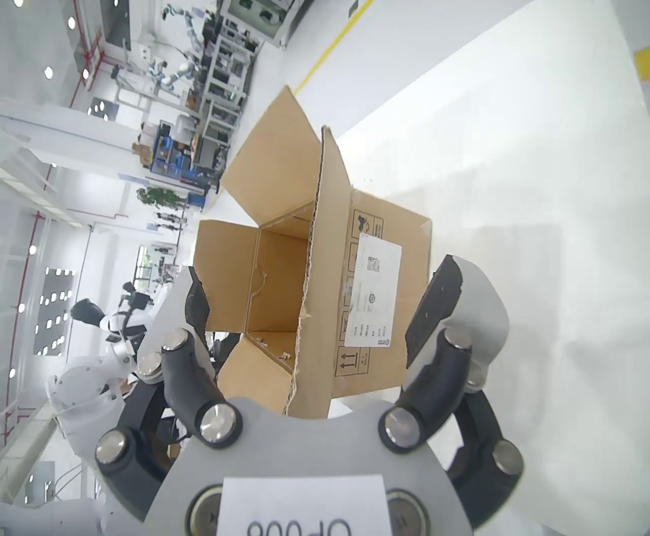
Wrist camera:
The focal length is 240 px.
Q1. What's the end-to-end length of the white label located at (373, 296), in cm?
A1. 12.7 centimetres

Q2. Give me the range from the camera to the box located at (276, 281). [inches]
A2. 21.2 inches

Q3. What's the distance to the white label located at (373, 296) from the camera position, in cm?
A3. 28.3 centimetres

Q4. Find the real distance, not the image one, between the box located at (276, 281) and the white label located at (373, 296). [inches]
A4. 11.8 inches

